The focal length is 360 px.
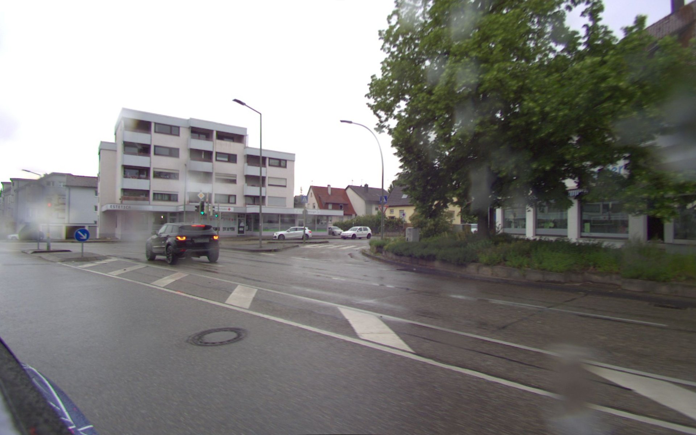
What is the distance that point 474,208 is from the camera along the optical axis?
41.5 feet

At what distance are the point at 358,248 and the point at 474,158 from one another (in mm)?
16074

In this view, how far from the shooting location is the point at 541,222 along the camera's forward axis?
24.2 meters

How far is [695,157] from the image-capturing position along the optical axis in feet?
38.2

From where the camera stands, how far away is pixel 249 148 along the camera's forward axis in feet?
165

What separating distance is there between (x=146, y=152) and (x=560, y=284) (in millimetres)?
48581

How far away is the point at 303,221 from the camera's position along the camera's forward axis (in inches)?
1952

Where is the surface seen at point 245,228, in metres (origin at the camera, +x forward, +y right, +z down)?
(47.23, -12.73, 1.50)

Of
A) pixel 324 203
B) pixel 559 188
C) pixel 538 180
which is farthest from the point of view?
pixel 324 203

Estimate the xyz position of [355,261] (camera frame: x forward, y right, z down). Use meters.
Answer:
(17.00, 0.59, 2.06)

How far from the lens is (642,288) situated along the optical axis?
8416 millimetres

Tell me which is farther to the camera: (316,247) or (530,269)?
(316,247)

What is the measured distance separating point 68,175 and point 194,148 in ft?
156

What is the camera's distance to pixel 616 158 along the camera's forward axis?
31.9 feet

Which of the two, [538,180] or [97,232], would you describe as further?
[97,232]

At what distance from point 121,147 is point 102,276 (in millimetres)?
39493

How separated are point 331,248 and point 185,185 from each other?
2913 centimetres

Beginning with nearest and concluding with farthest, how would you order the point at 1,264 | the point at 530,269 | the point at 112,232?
the point at 530,269 → the point at 1,264 → the point at 112,232

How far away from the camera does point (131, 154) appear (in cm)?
4349

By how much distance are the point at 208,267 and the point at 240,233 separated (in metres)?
36.5

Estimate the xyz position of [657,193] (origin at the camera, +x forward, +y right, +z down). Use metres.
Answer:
(8.55, 7.43, -0.51)

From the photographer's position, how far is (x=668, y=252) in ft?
30.1

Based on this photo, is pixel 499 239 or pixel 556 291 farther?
pixel 499 239
